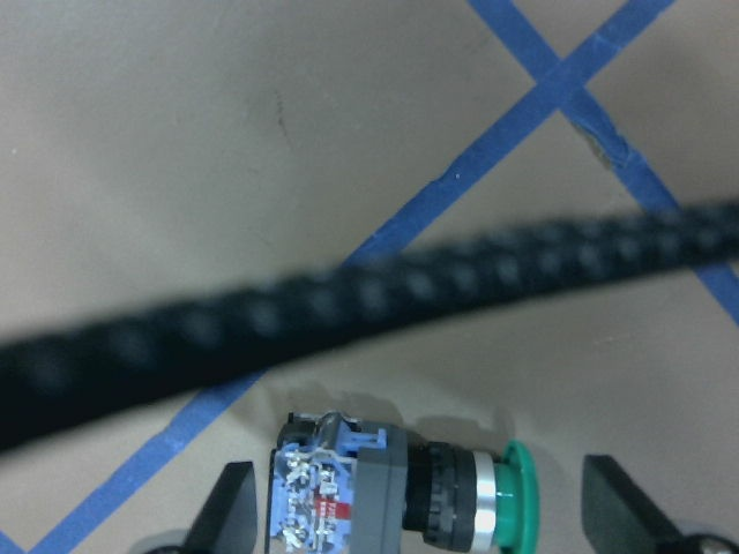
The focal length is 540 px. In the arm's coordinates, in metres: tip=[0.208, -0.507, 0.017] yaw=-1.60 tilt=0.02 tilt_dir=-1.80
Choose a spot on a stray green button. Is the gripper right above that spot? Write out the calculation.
Stray green button: pixel (393, 508)
Where the gripper would land: (413, 467)
Offset right in the picture ~ -0.007 m
Offset up in the picture ~ -0.008 m
Picture right, in the arm's axes = (cos(yaw), sin(yaw)) = (cos(-1.60), sin(-1.60)) = (-0.029, -1.000)
Picture up, in the arm's axes = (-sin(yaw), cos(yaw)) = (1.000, -0.029)
Move = offset right * picture right + offset up * picture up = -0.007 * (-0.029, -1.000) + (-0.008) * (1.000, -0.029) = (-0.008, 0.007) m
New position = tip + move = (0.208, -0.507) + (-0.008, 0.007) = (0.200, -0.500) m
Distance to move = sqrt((-0.008)**2 + 0.007**2) = 0.011 m
Lined up (within 0.02 m)? 0.011 < 0.02, so yes
